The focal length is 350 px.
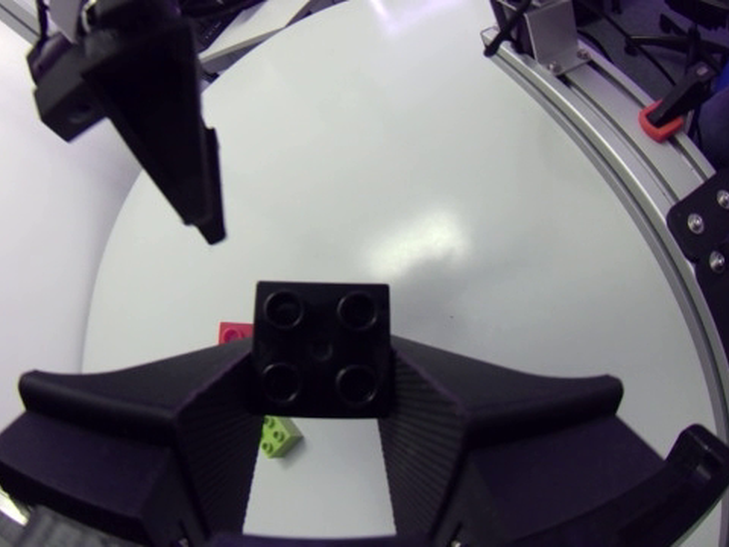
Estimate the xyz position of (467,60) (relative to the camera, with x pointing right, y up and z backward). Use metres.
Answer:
(0.132, 0.249, -0.344)

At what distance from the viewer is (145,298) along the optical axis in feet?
1.53

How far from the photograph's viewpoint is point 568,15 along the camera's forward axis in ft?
0.65

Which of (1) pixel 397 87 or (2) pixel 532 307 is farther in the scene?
(1) pixel 397 87

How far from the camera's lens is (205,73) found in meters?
1.07

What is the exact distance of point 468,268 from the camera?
0.26 metres

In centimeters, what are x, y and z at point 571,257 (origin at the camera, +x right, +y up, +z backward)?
(15.6, 0.9, -22.4)

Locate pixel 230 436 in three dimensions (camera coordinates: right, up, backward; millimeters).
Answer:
(-28, -36, -64)

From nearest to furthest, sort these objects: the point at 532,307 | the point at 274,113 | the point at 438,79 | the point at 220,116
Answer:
1. the point at 532,307
2. the point at 438,79
3. the point at 274,113
4. the point at 220,116

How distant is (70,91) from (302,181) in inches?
11.46

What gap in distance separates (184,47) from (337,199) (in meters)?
0.26

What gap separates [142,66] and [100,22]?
0.03 meters

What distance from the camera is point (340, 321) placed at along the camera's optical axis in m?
0.09

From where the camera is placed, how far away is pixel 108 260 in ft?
2.01

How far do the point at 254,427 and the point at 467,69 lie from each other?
15.93 inches

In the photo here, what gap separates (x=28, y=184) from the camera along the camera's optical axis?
1.647 ft

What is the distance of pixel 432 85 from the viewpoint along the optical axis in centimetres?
35.3

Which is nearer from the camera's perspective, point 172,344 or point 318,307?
point 318,307

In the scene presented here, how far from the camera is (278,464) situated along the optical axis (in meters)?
0.27

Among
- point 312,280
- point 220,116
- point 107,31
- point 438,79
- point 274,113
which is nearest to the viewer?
point 107,31

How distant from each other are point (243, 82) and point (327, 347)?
71.2cm

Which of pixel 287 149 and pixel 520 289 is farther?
pixel 287 149
